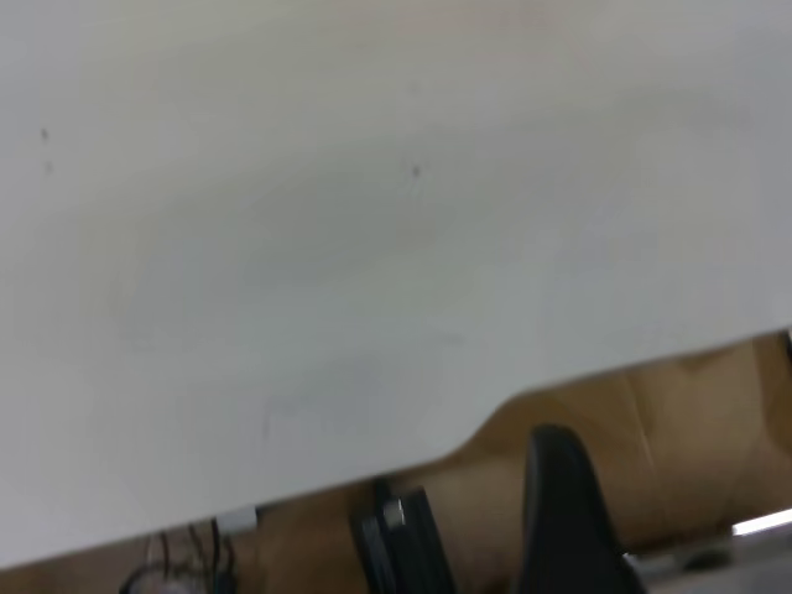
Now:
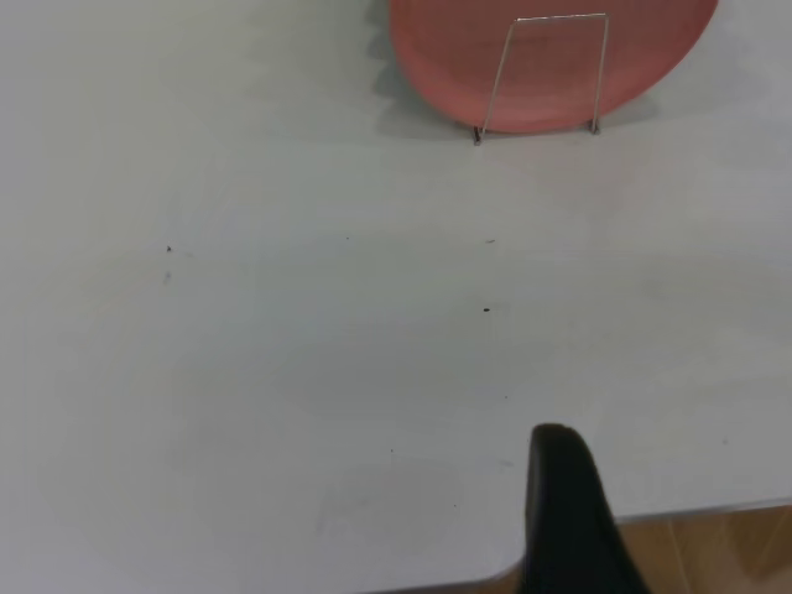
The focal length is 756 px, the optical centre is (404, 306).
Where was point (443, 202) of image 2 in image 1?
[358, 47]
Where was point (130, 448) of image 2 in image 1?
[49, 367]
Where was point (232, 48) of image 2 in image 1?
out of view
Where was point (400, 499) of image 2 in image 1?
[347, 386]
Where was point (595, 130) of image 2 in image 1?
out of view
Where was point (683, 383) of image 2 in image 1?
[629, 230]
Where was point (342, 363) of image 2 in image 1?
[267, 249]
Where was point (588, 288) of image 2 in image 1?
[526, 136]
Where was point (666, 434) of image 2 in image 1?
[613, 287]
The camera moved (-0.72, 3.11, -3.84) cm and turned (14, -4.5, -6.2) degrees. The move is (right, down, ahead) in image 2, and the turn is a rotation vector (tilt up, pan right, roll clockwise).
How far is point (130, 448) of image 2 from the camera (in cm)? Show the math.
In image 1: (49, 367)
Lens distortion: small
Corrected for the turn = (49, 367) rotated by (-14, 4.5, 6.2) degrees = (91, 518)
Shift in y = 518 - 448 = 70 px
Pixels from centre = 518 - 306 = 212 px
Depth = (focal length * move down - pixels from centre * move ahead) / shift = (756 * 3.11 - 212 * (-3.84)) / 70 = (2351.16 - (-814.08)) / 70 = 3165.24 / 70 = 45.2 cm
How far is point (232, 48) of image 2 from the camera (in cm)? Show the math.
In image 1: out of view, so can't triangulate
Depth by eye ≈ 58.4 cm
